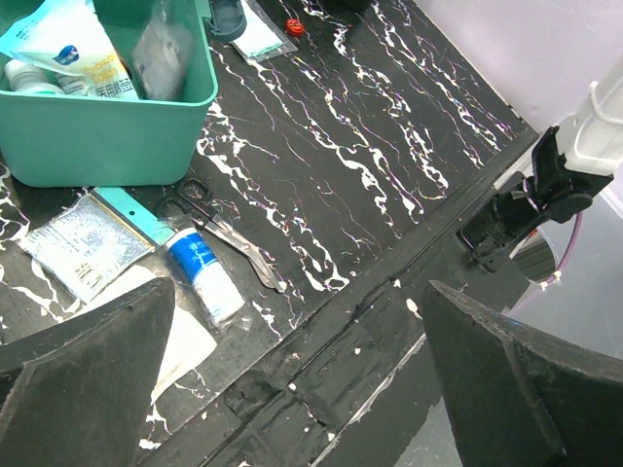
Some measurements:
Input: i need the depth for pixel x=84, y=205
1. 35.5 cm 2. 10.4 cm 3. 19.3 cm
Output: 1. 35.5 cm
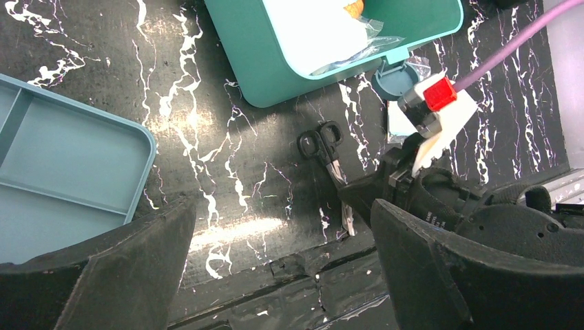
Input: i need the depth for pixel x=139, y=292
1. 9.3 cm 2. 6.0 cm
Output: 1. 9.3 cm
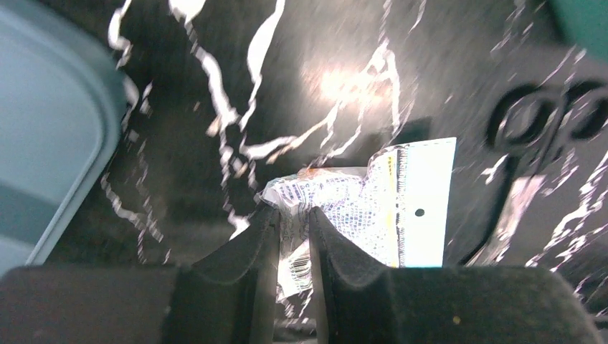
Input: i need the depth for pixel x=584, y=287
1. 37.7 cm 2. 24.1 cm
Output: 2. 24.1 cm
